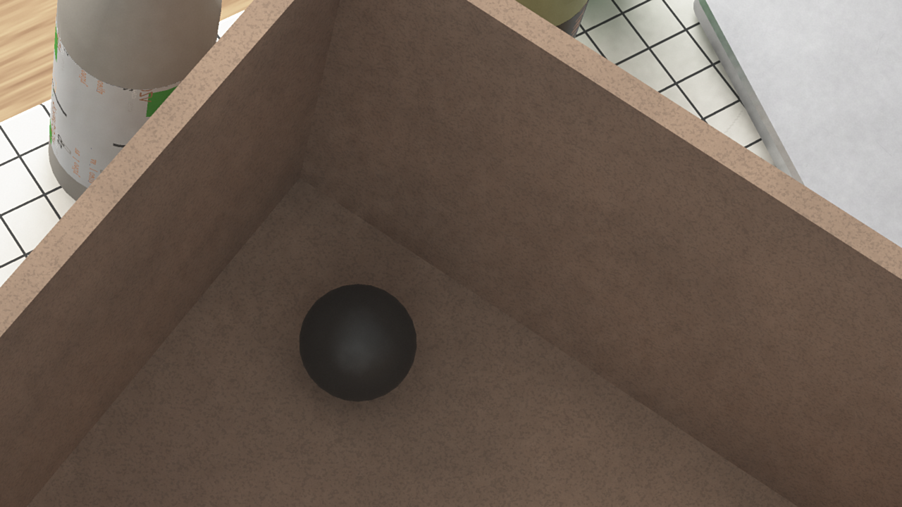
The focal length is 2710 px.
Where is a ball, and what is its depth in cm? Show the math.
Position in the image: (357, 342)
Edge pixels: (299, 342), (416, 342)
Span in the image = 416 − 299 = 117 px
Actual span ≈ 4.2 cm
Distance from the camera = focal length × actual span ÷ span in the image = 2710 × 4.2 ÷ 117 = 97.3 cm
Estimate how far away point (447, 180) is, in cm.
98.1
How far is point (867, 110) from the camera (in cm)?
108.9
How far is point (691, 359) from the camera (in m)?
0.976
